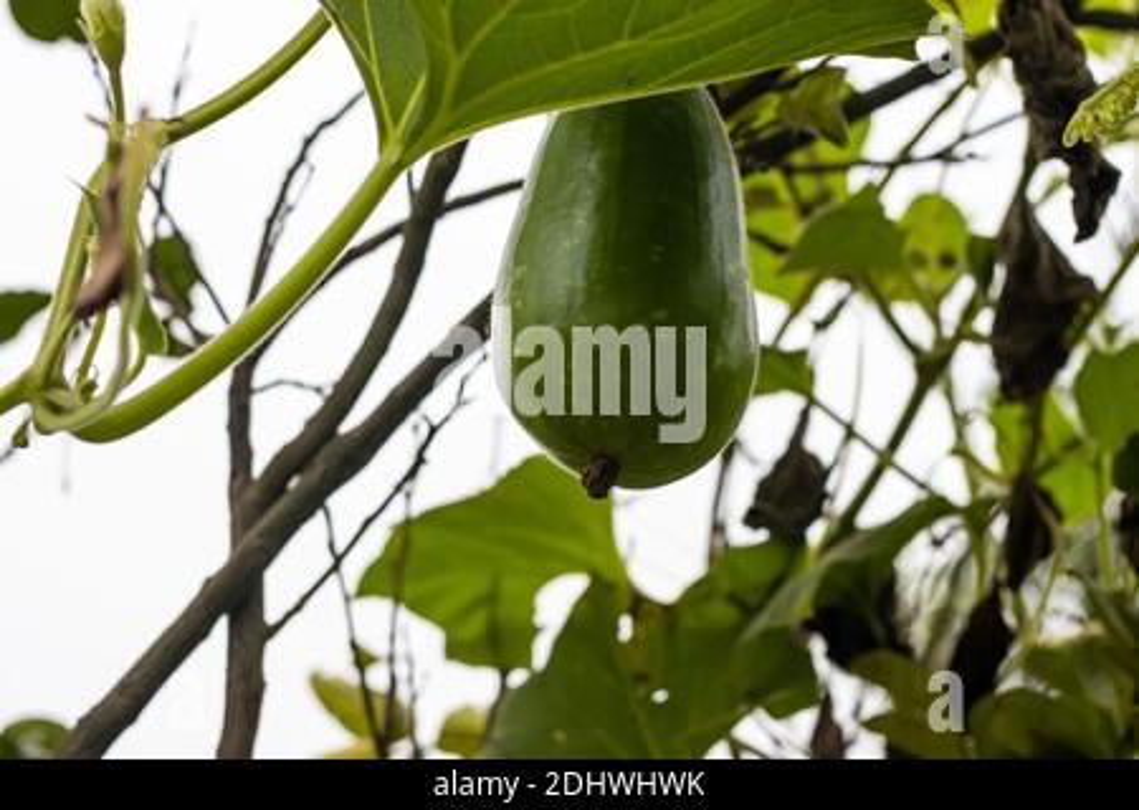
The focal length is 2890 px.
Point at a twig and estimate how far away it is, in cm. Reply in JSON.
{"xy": [375, 512], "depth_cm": 152.7}
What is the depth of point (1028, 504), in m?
1.708
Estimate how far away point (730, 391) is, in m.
1.163
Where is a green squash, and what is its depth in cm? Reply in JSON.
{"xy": [631, 294], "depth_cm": 115.6}
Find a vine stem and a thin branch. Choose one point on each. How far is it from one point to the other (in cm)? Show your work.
Vine stem: pixel (249, 320), depth: about 107.3 cm
Thin branch: pixel (261, 548), depth: about 141.2 cm
Offset in the image plane: about 10.6 cm
Depth offset = 141.2 - 107.3 = 33.9 cm
Total distance = sqrt(offset in the image plane^2 + depth offset^2) = sqrt(10.6^2 + 33.9^2) = 35.5 cm
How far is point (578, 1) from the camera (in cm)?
113.3
